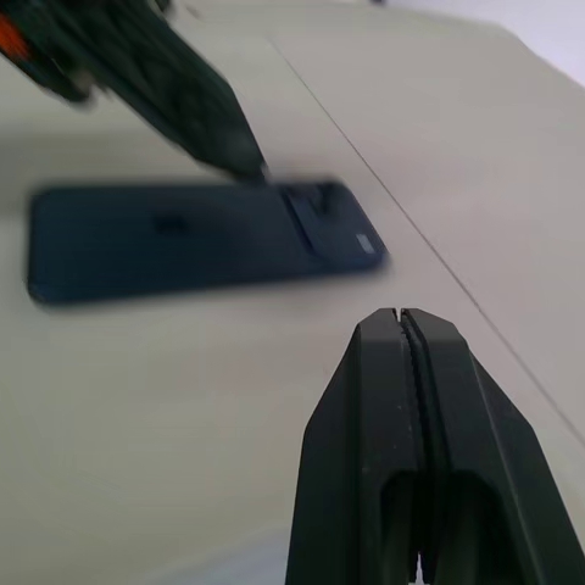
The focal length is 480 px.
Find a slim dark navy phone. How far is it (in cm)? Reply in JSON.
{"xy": [306, 216], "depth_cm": 28.3}
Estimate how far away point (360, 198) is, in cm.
33.3
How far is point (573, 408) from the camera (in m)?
0.257
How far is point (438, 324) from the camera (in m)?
0.084
